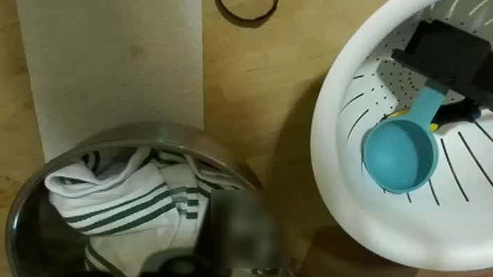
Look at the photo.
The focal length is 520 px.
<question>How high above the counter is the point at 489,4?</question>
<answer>It's 3.5 cm up.</answer>
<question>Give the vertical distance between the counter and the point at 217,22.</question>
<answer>It's 0.0 cm up.</answer>
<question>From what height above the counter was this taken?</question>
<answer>It's 51.7 cm up.</answer>
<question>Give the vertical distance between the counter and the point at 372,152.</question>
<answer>Its height is 6.3 cm.</answer>
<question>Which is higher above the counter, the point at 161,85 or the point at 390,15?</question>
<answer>The point at 390,15 is higher.</answer>
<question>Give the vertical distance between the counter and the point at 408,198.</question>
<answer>It's 8.3 cm up.</answer>
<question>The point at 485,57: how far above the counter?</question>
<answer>Its height is 9.7 cm.</answer>
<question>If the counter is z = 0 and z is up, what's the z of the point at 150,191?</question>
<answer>Its height is 9.4 cm.</answer>
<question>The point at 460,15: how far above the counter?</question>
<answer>It's 2.5 cm up.</answer>
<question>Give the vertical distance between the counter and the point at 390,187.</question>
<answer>It's 8.3 cm up.</answer>
